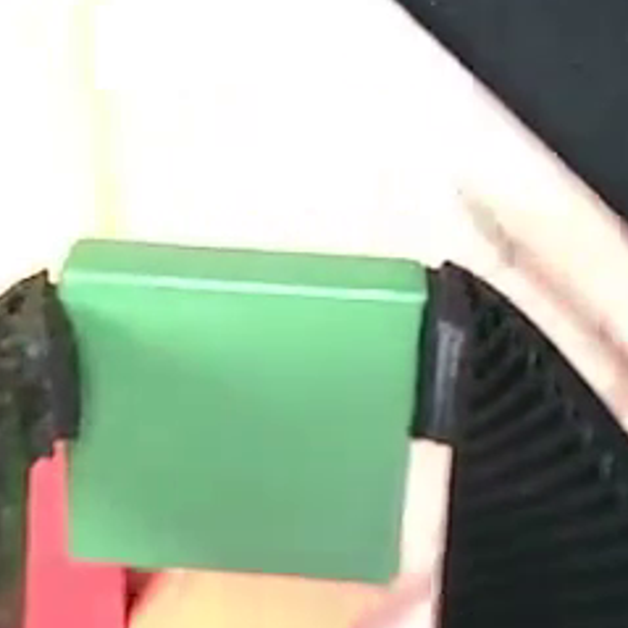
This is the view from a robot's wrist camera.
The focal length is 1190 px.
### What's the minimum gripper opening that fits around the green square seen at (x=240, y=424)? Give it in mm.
35

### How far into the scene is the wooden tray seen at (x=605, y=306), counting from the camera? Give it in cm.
16

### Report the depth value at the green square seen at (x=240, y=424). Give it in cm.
13

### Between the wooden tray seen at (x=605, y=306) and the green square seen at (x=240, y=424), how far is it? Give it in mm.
59

